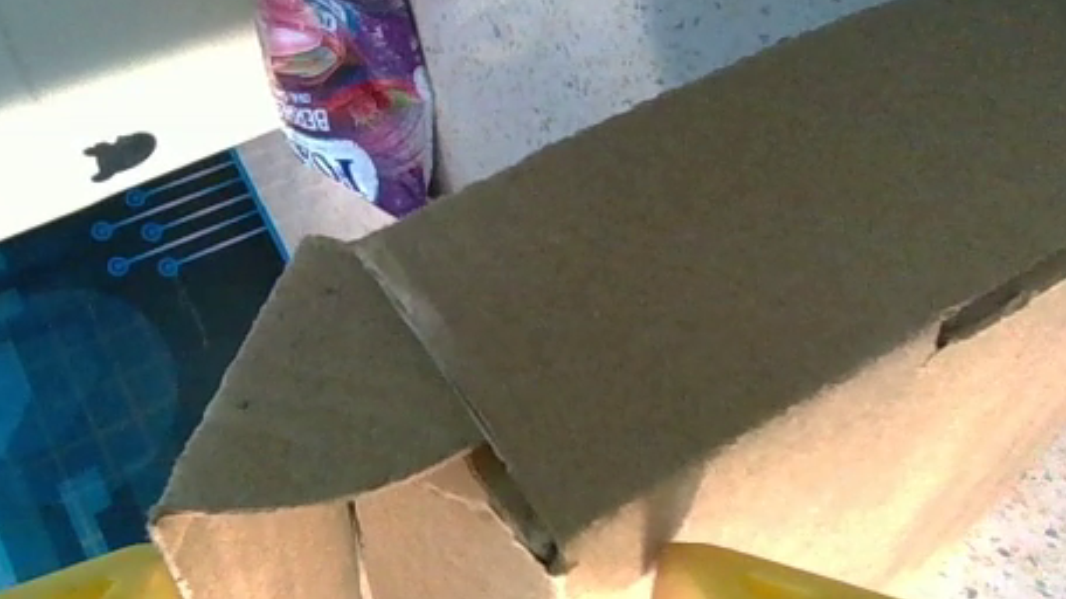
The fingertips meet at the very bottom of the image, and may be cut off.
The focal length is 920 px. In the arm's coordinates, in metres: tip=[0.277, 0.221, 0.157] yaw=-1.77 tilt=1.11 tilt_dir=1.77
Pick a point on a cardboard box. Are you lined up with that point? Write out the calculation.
Cardboard box: at (777, 314)
Where the gripper would land if lowered vertically: (458, 574)
Error right in the image ≈ -0.001 m
Error up in the image ≈ 0.019 m
Image right, in the arm's axes = (cos(yaw), sin(yaw)) = (cos(-1.77), sin(-1.77)) = (-0.198, -0.980)
Image up, in the arm's axes = (-sin(yaw), cos(yaw)) = (0.980, -0.198)
Move = error right × image right + error up × image up = -0.001 × (-0.198, -0.980) + 0.019 × (0.980, -0.198) = (0.019, -0.003) m
Goal = tip + move = (0.277, 0.221) + (0.019, -0.003) = (0.296, 0.218) m
Length of the move = √(0.019² + (-0.003)²) = 0.019 m
Lined up (within 0.02 m)? 0.019 < 0.02, so yes
